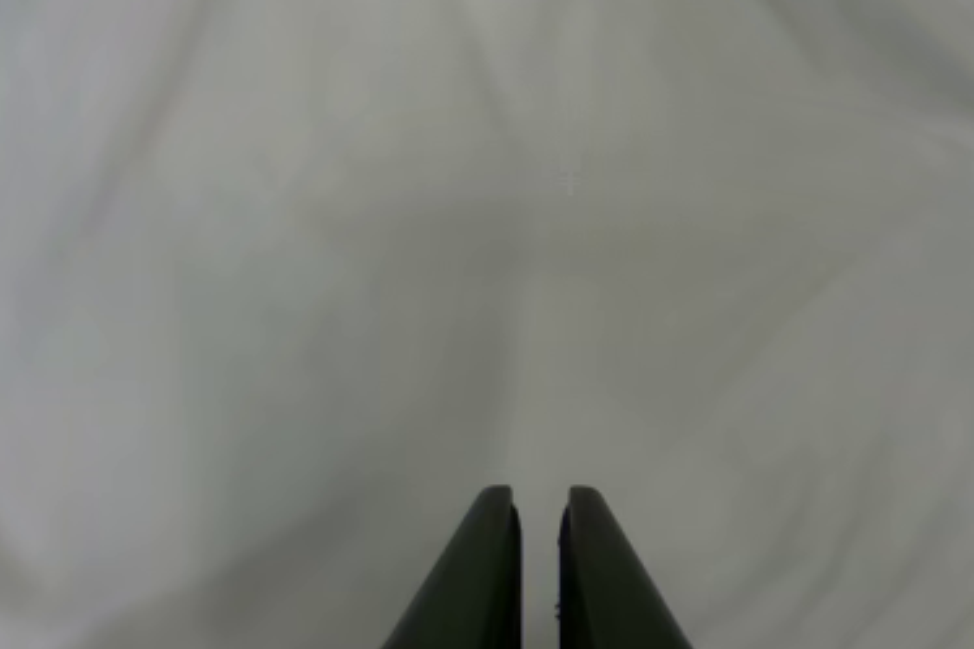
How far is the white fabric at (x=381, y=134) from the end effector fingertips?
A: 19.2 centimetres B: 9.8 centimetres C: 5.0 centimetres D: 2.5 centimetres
B
